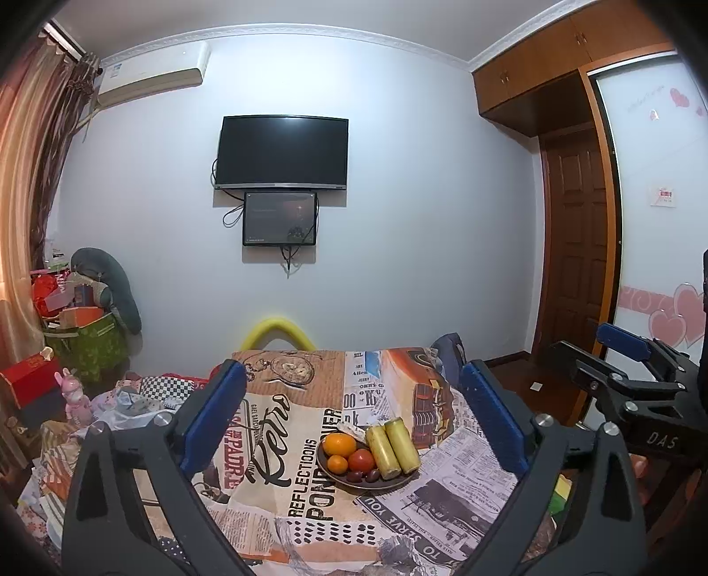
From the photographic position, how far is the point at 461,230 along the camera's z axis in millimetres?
1740

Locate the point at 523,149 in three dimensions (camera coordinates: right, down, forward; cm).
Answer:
(147.5, -118.8, 182.4)

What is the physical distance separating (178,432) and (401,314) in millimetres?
1684

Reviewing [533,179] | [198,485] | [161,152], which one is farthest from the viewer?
[533,179]

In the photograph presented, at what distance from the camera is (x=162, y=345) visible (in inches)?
52.17

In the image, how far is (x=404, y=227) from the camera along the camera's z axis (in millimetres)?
1624

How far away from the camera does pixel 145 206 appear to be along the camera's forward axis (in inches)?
46.84

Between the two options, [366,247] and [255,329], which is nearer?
[255,329]

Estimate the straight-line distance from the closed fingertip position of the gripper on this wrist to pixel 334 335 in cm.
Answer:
150.7

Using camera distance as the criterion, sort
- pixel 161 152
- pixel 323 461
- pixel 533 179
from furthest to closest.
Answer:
pixel 533 179, pixel 161 152, pixel 323 461

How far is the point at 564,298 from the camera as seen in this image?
1705mm

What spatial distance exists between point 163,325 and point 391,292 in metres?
1.417

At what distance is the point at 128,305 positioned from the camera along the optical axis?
1.145 meters

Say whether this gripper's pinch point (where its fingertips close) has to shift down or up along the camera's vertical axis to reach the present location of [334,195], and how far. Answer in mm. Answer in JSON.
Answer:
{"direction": "up", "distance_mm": 546}

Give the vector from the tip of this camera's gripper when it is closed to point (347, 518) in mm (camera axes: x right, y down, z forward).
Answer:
(-10, 317, 168)

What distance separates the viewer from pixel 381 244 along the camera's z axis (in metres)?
1.603

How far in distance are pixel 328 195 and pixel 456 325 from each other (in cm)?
124.2

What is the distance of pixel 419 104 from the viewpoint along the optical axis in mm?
1528

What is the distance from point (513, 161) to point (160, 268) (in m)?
2.649

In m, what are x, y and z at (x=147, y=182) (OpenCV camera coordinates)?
(-1.215, -0.601, 1.171)

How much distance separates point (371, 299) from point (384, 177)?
74.4 cm

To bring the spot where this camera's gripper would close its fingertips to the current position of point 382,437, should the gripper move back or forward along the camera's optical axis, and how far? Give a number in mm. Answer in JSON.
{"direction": "forward", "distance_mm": 306}

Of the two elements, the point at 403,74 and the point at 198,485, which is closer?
the point at 198,485

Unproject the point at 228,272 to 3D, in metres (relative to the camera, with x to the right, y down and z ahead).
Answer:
(-0.699, -0.072, 1.393)

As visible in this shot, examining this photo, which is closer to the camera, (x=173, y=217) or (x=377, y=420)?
(x=377, y=420)

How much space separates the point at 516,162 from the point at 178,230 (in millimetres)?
2498

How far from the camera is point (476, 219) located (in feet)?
5.790
